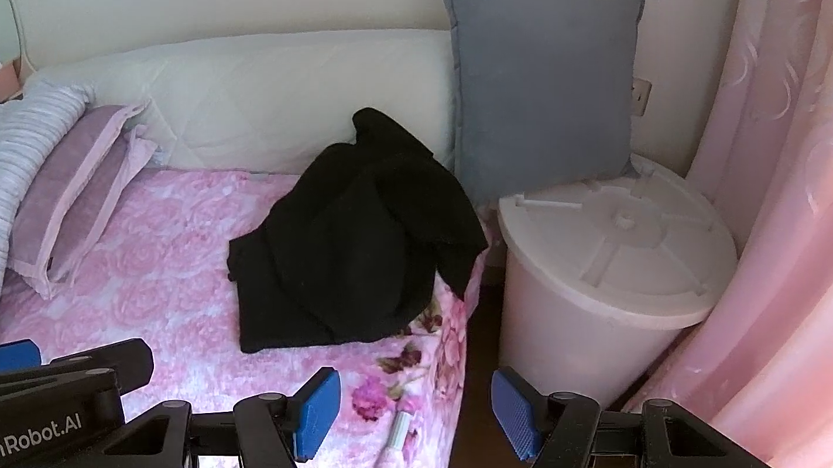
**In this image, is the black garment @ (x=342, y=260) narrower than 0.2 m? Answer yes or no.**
no

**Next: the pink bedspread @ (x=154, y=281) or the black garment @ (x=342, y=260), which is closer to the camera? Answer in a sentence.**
Of the two, the pink bedspread @ (x=154, y=281) and the black garment @ (x=342, y=260), the one nearest the camera is the black garment.

